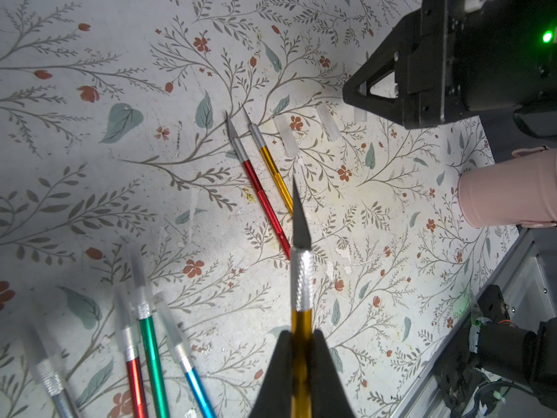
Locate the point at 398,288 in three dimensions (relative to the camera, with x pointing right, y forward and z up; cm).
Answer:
(14.8, 27.6, -9.2)

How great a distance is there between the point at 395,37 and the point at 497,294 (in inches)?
16.59

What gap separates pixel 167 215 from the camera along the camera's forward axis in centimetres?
18.6

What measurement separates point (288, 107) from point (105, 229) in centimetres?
18.6

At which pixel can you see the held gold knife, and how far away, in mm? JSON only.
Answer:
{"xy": [301, 289], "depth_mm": 80}

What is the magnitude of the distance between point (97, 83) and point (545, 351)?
498 mm

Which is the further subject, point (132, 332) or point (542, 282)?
point (542, 282)

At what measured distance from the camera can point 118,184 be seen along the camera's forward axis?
0.580 ft

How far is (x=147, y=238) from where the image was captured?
0.179m

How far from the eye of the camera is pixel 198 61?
21.2cm

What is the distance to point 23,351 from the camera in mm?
147

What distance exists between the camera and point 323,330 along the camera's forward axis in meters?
0.228

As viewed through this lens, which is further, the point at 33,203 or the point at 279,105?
the point at 279,105

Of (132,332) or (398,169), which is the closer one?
(132,332)

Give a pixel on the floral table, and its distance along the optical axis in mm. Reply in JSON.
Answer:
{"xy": [73, 181], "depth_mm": 167}

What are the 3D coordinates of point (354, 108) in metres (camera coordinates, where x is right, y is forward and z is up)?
(0.095, 0.282, 0.116)

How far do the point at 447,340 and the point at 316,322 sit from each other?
0.718ft

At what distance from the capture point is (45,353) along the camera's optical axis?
0.493 feet

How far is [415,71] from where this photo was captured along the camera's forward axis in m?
0.138
